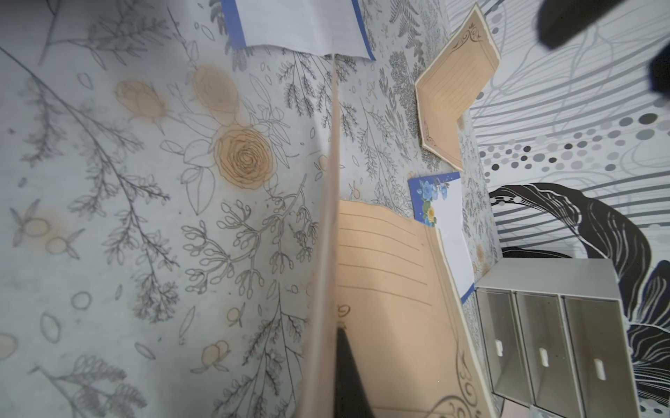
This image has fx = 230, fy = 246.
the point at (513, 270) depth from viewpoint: 39.2 centimetres
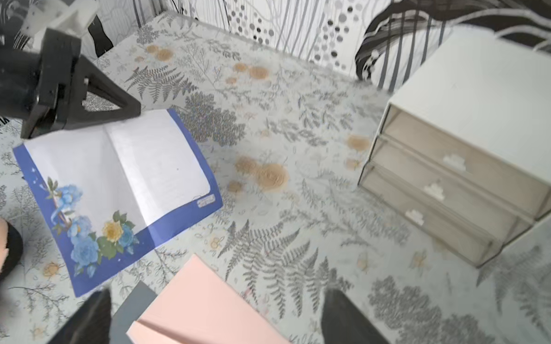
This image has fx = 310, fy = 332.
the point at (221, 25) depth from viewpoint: 69.4 centimetres
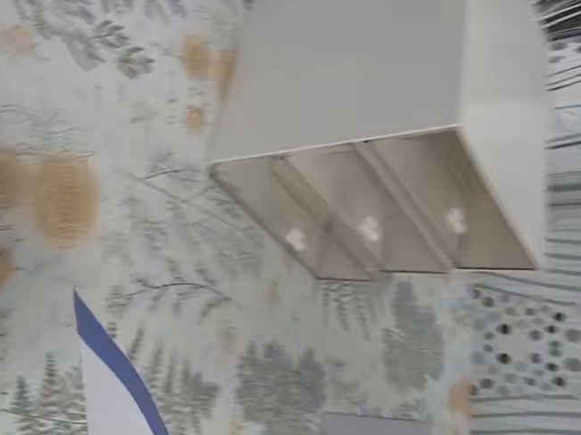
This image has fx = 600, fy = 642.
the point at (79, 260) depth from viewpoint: 29.4 centimetres
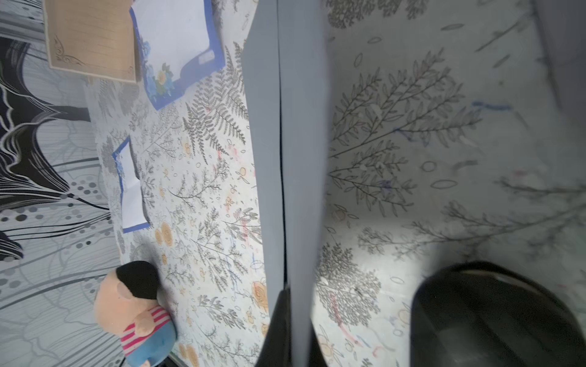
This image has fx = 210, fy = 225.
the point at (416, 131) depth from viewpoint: 11.5 centimetres
